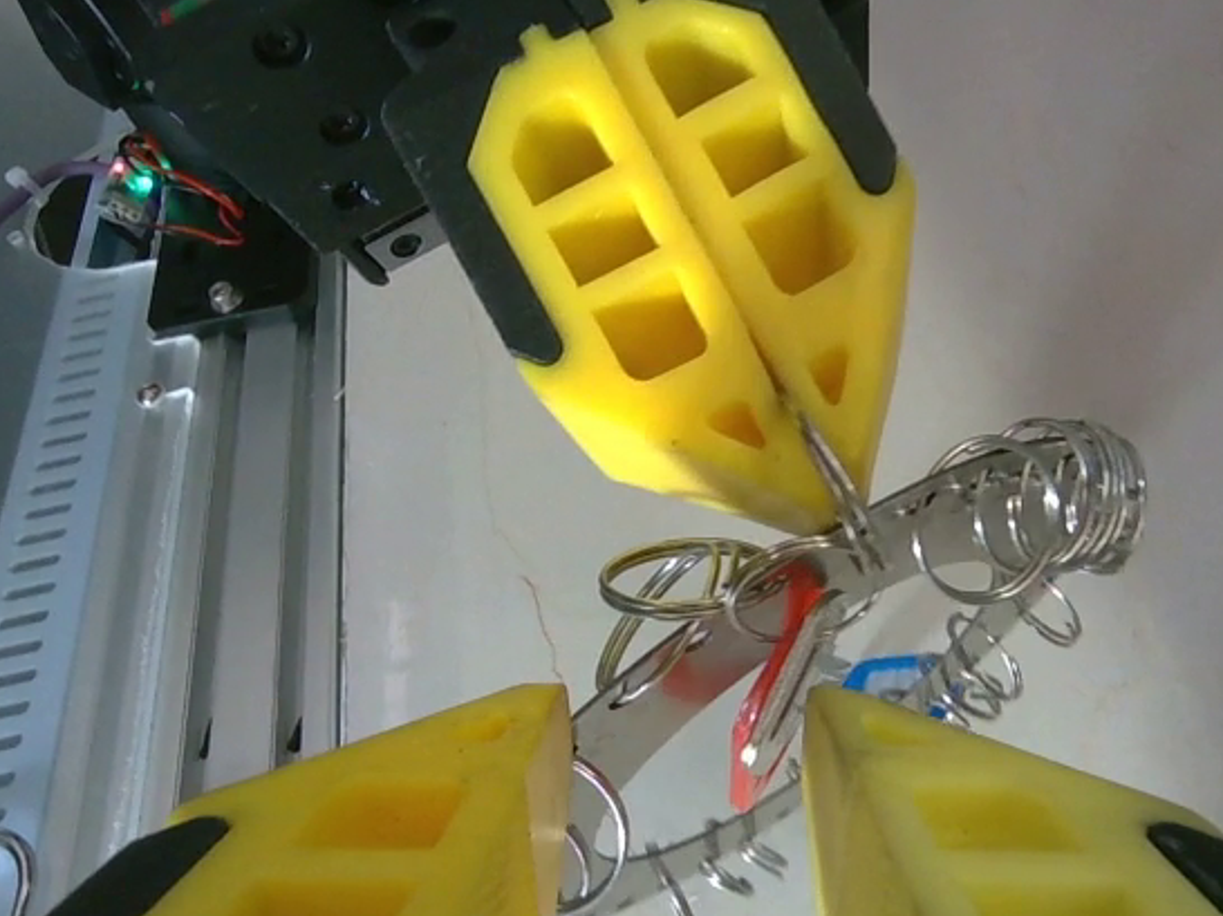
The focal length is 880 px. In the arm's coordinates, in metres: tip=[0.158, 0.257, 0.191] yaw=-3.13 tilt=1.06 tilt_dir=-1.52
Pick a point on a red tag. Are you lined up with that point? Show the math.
Red tag: at (803, 585)
Going straight down, the gripper lands at: (720, 896)
Gap right in the image ≈ 0.012 m
Gap up in the image ≈ 0.016 m
Image right, in the arm's axes = (cos(yaw), sin(yaw)) = (cos(-3.13), sin(-3.13)) = (-1.000, -0.012)
Image up, in the arm's axes = (-sin(yaw), cos(yaw)) = (0.012, -1.000)
Move = gap right × image right + gap up × image up = 0.012 × (-1.000, -0.012) + 0.016 × (0.012, -1.000) = (-0.012, -0.016) m
Goal = tip + move = (0.158, 0.257) + (-0.012, -0.016) = (0.146, 0.241) m
Length of the move = √((-0.012)² + (-0.016)²) = 0.02000 m
Lined up (within 0.02 m)? 0.02000 ≥ 0.02, so no
